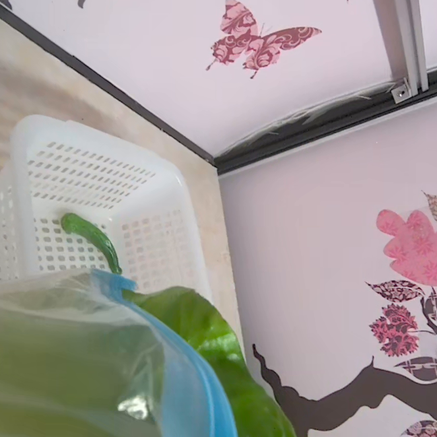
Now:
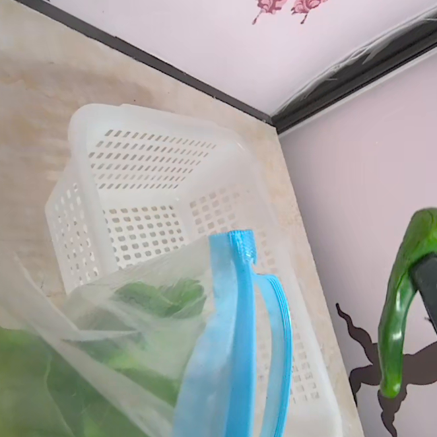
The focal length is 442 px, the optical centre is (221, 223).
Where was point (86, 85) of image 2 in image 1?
[36, 96]
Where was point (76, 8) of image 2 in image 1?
[38, 22]
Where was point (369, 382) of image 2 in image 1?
hidden
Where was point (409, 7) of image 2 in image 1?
[346, 83]
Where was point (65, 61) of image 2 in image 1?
[18, 69]
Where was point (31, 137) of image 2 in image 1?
out of view
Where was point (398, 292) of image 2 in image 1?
moved
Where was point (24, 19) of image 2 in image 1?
out of view
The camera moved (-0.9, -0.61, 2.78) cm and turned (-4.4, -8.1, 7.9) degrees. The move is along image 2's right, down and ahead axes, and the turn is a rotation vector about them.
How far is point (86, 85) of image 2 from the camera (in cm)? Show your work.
In image 1: (36, 96)
Lens distortion: small, but non-square pixels can throw off triangulation
Depth ≈ 49.7 cm
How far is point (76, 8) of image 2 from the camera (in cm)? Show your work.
In image 1: (38, 22)
Lens distortion: small, but non-square pixels can throw off triangulation
Depth ≈ 54.4 cm
